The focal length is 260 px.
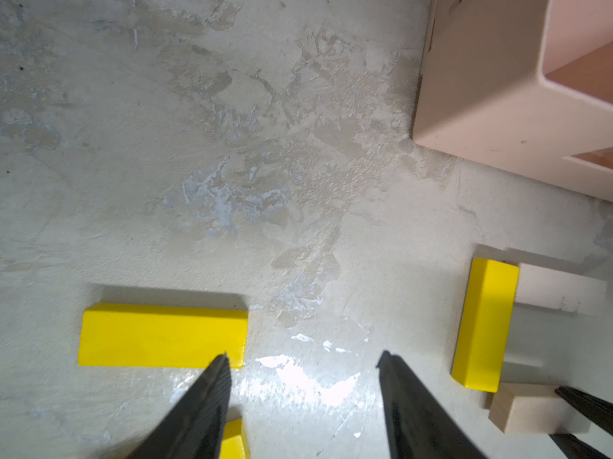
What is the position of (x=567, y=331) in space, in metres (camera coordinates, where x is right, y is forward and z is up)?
(0.223, 0.214, -0.081)

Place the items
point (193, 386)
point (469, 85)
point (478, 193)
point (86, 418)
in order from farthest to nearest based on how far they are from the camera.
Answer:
point (478, 193) > point (86, 418) > point (469, 85) > point (193, 386)

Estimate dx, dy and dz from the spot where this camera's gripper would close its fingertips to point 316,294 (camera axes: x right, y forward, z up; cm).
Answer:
(0.4, 8.7, 0.6)

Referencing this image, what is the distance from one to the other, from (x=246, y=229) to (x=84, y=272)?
99 millimetres

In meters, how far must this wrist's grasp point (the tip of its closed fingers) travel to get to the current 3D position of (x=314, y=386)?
0.103

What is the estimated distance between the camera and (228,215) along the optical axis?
17.4cm

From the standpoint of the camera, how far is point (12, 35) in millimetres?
155

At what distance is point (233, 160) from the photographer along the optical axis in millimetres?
174

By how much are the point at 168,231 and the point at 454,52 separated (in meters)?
0.209

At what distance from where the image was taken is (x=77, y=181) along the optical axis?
0.161 meters

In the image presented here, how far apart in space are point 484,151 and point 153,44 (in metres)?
0.230

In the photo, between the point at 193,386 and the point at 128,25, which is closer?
the point at 193,386

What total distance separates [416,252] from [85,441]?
9.60 inches

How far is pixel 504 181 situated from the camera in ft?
0.676

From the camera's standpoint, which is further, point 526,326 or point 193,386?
point 526,326

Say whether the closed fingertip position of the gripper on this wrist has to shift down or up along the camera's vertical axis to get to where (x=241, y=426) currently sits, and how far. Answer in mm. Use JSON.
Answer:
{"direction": "down", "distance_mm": 73}

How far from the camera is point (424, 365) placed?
196 millimetres

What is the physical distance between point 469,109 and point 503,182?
10.7 centimetres

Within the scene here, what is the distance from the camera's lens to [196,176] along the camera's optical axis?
17.1 centimetres

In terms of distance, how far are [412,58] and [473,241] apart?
143 millimetres

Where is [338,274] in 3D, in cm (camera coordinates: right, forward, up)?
(2.4, 18.6, -3.0)

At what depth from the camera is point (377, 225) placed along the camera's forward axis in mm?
190

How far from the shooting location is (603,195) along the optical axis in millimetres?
206

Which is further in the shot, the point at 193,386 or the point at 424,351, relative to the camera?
the point at 424,351

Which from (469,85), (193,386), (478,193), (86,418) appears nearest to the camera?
(193,386)

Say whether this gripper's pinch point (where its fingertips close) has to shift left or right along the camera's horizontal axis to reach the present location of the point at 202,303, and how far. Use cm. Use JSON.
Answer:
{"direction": "left", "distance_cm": 7.1}

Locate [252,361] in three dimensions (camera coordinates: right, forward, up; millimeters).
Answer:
(-36, 177, -83)
